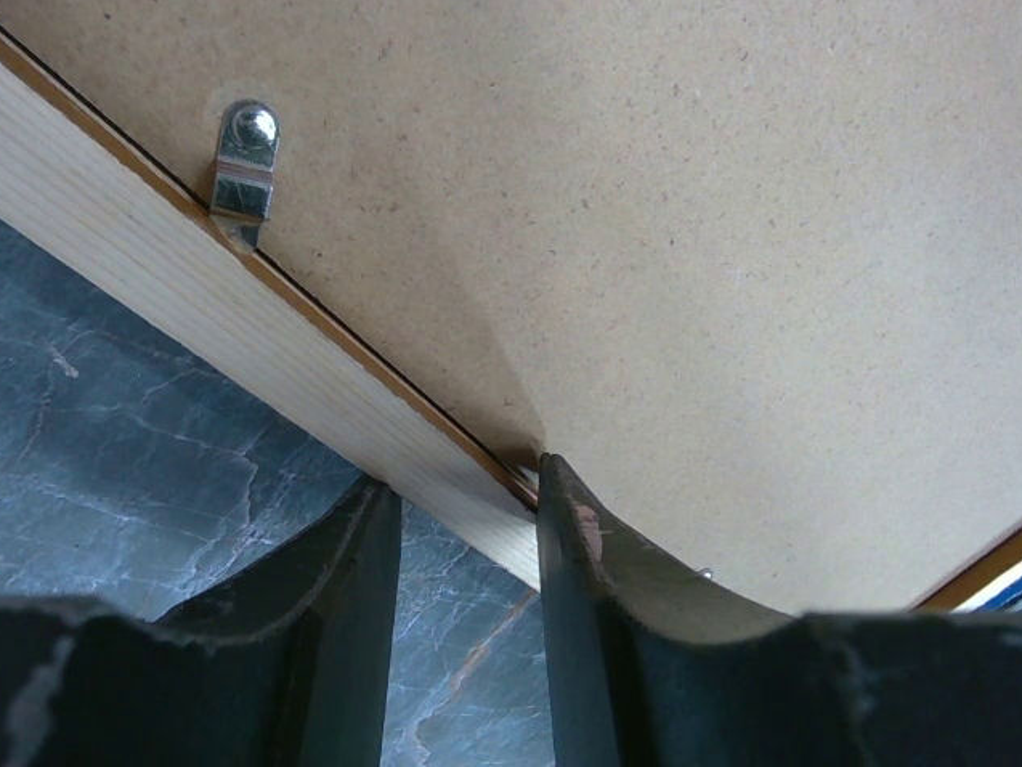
What's the z-distance of the small metal clip at (249, 137) from the camera, in inches?
Roughly 3.8 inches.

Give an estimate of the overall length of the small metal clip at (249, 137). (in inches)
Roughly 0.7 inches.

